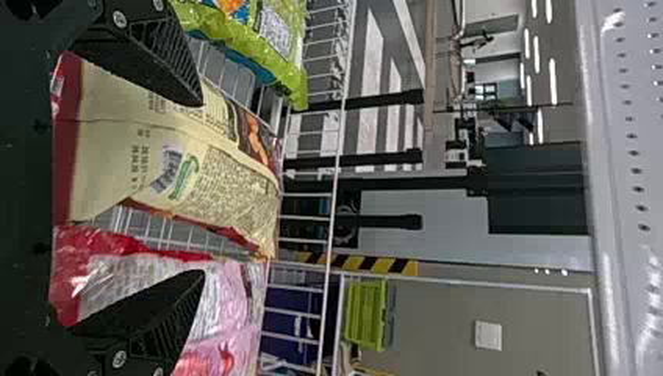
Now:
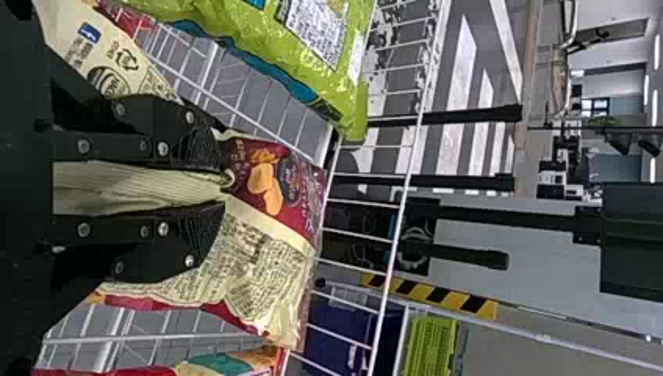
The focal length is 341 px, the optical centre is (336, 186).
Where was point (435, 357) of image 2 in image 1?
[370, 314]
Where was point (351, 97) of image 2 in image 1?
[297, 79]
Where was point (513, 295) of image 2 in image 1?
[428, 250]
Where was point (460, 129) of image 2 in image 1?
[375, 113]
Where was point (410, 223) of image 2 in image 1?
[338, 201]
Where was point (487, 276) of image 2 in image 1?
[406, 237]
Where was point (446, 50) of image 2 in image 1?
[356, 43]
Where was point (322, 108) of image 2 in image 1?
[278, 87]
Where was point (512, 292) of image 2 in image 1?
[428, 250]
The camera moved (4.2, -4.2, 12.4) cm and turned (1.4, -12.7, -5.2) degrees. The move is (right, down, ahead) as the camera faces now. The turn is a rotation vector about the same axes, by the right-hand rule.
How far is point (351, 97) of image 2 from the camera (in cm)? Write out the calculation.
Match in image 1: (297, 79)
Lens distortion: small
Without the rotation = (297, 79) rotated by (-1.4, 12.7, 5.2) degrees = (382, 88)
Disparity in x = 382 - 351 = 31 px
Pixels from centre = 382 - 336 = 46 px
Depth = (focal length * move right - pixels from centre * move ahead) / disparity = (341 * 4.2 - 46 * 12.4) / 31 = (1432.2 - 570.4) / 31 = 861.8 / 31 = 27.8 cm
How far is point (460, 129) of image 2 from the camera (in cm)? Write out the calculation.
Match in image 1: (375, 113)
Lens distortion: small
Without the rotation = (375, 113) rotated by (-1.4, 12.7, 5.2) degrees = (461, 126)
Disparity in y = 126 - 129 = -3 px, too small to triangulate
Depth by eye ≈ 354.9 cm
